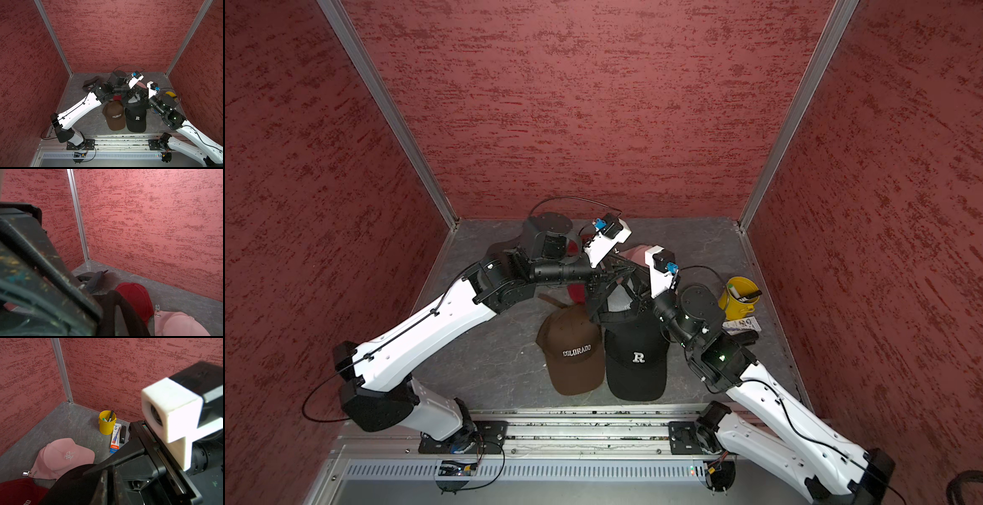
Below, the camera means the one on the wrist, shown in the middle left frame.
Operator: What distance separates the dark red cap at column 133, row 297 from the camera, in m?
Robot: about 0.437 metres
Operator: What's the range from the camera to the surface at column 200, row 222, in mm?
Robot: about 429 millimetres
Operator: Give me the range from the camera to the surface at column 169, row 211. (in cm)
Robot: about 47.9 centimetres
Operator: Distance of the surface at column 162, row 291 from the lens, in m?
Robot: about 0.581 metres
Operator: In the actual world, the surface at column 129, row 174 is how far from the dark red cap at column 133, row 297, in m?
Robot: about 0.532 metres
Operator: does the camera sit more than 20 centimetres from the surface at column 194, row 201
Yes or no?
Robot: yes
